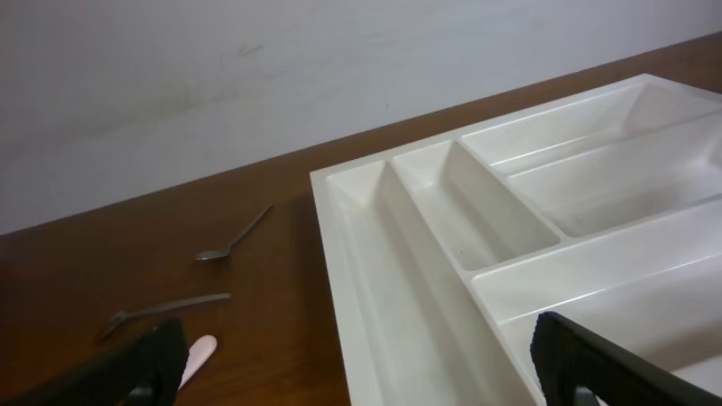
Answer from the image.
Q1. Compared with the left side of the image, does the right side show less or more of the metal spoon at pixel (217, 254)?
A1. less

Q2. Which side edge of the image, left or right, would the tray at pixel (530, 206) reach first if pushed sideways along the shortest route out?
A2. right

